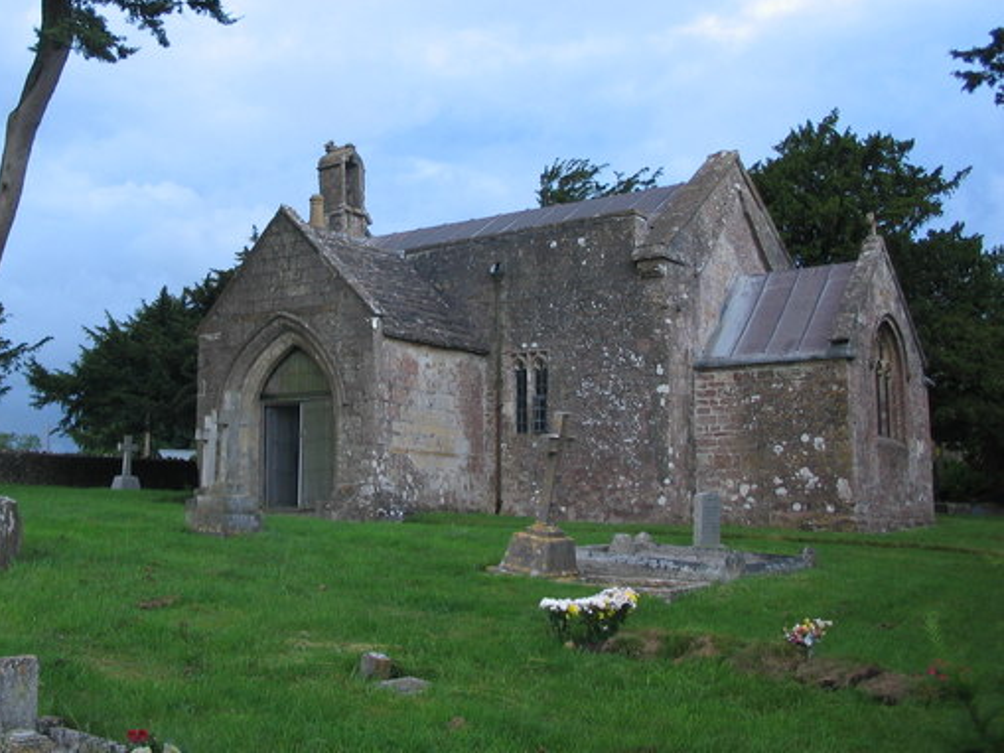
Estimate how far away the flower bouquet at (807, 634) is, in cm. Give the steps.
Edges: (823, 617), (799, 652)
Actual size ≈ 28.6 cm
Apparent size = √((823 - 799)² + (652 - 617)²) = 42 px
Focal length ≈ 1160 px
Distance = focal length · actual size / apparent size = 1160 · 28.6 / 42 = 789.9 cm
